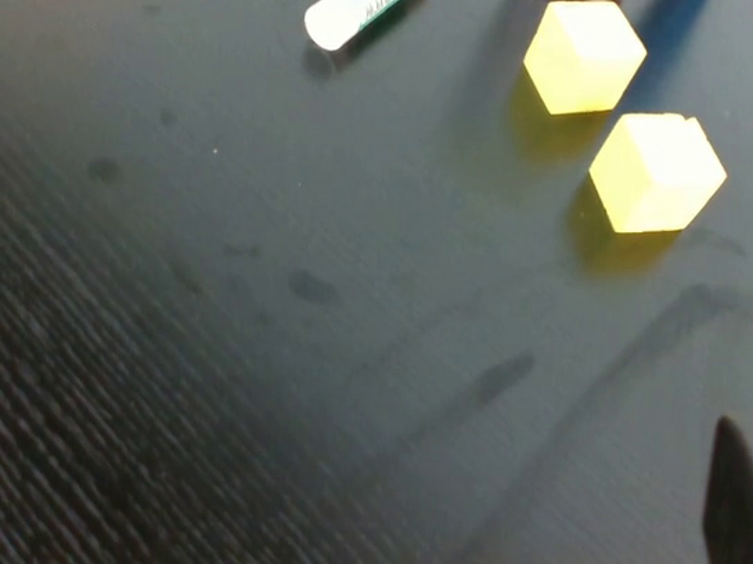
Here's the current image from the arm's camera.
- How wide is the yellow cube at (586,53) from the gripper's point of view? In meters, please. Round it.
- about 0.06 meters
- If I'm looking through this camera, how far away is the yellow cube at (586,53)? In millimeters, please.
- about 369 millimeters
